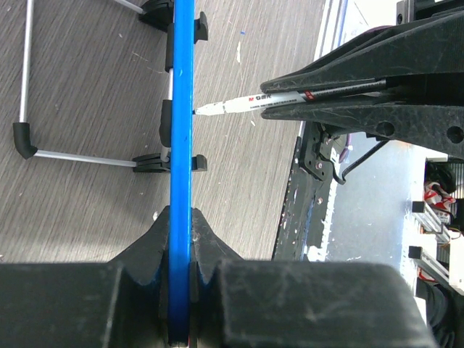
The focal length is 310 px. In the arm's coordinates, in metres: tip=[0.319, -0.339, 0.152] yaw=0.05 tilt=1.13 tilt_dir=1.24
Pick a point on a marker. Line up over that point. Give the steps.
Marker: pixel (248, 104)
Going straight down, the gripper lands at: (81, 214)
Gap right in the image ≈ 0.067 m
Gap up in the image ≈ 0.073 m
Image right, in the arm's axes = (cos(yaw), sin(yaw)) = (cos(0.05), sin(0.05)) = (0.999, 0.050)
Image up, in the arm's axes = (-sin(yaw), cos(yaw)) = (-0.050, 0.999)
Move = gap right × image right + gap up × image up = 0.067 × (0.999, 0.050) + 0.073 × (-0.050, 0.999) = (0.063, 0.076) m
Goal = tip + move = (0.319, -0.339) + (0.063, 0.076) = (0.382, -0.263) m
Distance to move = √(0.063² + 0.076²) = 0.099 m
Already lined up (within 0.02 m)? 0.099 ≥ 0.02, so no
